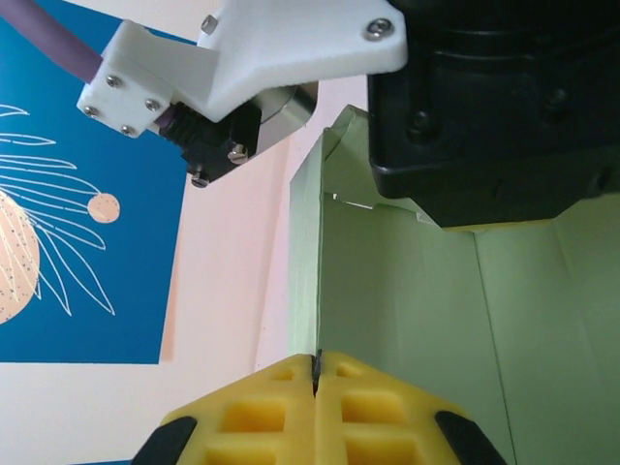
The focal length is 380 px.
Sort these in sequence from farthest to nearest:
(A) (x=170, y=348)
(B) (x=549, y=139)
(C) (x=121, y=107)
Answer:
(A) (x=170, y=348) > (C) (x=121, y=107) > (B) (x=549, y=139)

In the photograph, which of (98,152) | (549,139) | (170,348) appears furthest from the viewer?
(170,348)

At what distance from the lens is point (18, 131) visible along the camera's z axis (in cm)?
42.4

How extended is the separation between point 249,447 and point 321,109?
40.7 cm

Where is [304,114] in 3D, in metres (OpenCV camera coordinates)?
(-0.002, -0.033, 0.107)

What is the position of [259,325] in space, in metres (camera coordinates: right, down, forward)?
(-0.071, 0.129, 0.528)

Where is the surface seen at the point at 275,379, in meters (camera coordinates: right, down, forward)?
(-0.007, 0.030, 0.077)

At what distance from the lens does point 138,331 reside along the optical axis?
477mm

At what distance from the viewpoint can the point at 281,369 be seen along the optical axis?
8.2cm

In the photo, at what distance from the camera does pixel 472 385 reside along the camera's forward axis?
0.17 meters

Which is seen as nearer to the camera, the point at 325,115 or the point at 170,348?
the point at 325,115

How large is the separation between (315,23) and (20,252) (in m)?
0.48

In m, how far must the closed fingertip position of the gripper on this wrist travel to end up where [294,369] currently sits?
0.01

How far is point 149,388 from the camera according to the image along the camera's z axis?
1.590 feet

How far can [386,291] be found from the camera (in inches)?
6.80

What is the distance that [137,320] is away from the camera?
1.561 feet

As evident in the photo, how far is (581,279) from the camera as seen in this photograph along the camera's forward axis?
0.15 m

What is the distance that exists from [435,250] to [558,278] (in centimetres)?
5.1

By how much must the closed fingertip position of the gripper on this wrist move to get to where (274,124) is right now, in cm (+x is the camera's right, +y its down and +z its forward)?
(-1.2, -6.5, 1.4)

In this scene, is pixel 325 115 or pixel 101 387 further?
pixel 101 387

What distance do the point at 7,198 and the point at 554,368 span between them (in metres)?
0.53

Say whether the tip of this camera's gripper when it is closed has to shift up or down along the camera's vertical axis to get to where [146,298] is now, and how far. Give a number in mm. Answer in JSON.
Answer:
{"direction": "down", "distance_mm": 50}

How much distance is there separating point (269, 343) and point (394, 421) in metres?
0.43

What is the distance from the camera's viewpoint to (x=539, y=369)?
0.522 feet

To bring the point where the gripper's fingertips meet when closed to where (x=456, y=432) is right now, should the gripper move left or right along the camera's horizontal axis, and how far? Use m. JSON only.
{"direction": "right", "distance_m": 0.021}

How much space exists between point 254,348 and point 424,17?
507 millimetres

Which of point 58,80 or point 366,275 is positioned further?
point 58,80
